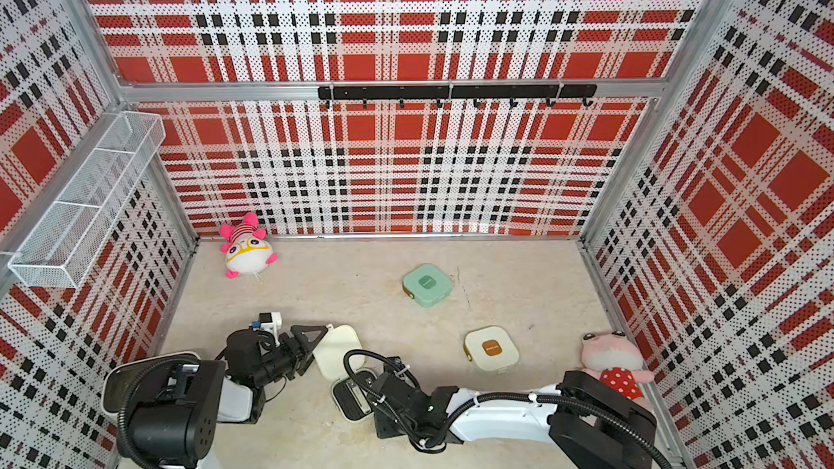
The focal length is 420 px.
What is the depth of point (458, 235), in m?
1.29
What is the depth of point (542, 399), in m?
0.51
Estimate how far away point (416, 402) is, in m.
0.69
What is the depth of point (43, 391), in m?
0.72
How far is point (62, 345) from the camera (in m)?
0.76
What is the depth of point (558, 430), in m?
0.47
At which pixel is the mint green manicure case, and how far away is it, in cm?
(428, 285), 109.1 cm
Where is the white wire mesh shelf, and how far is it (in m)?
(62, 250), 0.697 m
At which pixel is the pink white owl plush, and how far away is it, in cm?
(247, 250), 110.3 cm
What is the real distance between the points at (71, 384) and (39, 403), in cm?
7.7
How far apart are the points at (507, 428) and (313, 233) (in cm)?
89.4
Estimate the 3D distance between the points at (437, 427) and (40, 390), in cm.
66.8
